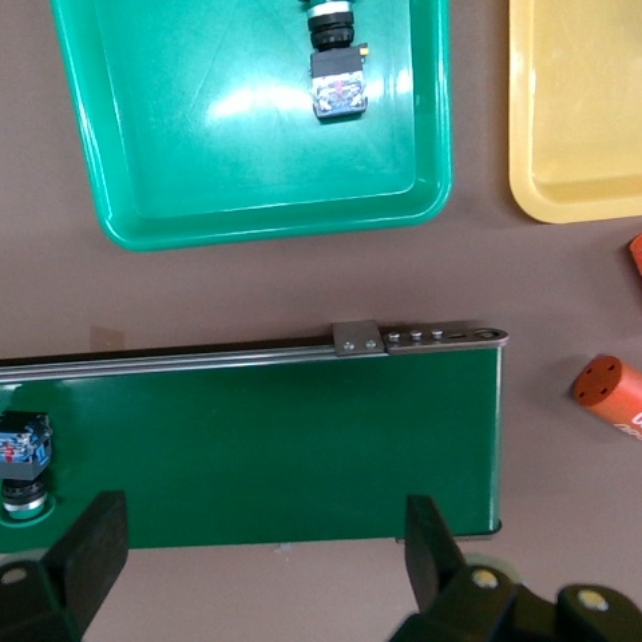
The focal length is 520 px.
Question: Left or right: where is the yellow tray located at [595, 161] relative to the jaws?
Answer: Right

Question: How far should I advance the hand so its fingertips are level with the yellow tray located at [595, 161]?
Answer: 21.6 centimetres

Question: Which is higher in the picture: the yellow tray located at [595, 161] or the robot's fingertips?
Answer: The yellow tray located at [595, 161]

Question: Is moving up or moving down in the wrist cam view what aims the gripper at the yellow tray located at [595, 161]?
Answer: Up

